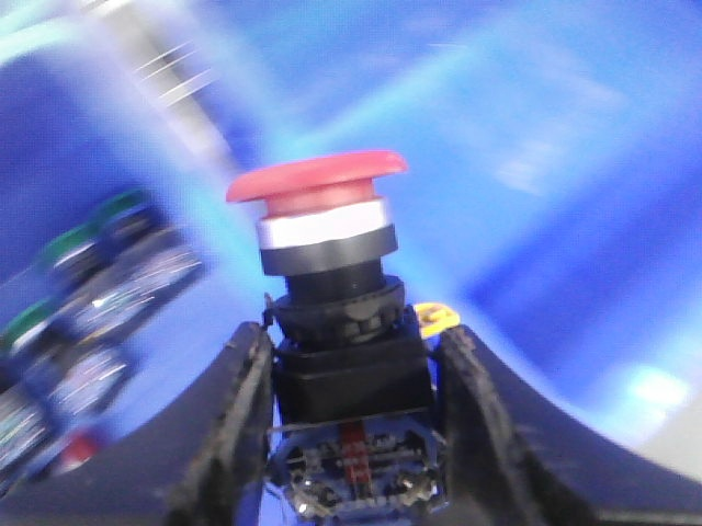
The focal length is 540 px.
checking depth order, the spot at (455, 115) or the spot at (436, 481) nearer the camera? Answer in JSON. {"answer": "spot at (436, 481)"}
What's the depth to the spot at (281, 419)? I need it in inches. No need to be exact. Answer in JSON. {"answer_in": 4}
I'm wondering how far the spot at (622, 317) is from the spot at (330, 128). I need it in inches. No need to be exact. Answer in JSON. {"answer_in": 10}
Tell me the distance from the viewpoint to the spot at (135, 252). I need it in inches. No need to be exact. Answer in JSON. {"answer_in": 14}
How much further away from here is the spot at (343, 98) than the spot at (622, 317)? I need it in inches. No need to be exact. Answer in JSON. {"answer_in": 3}
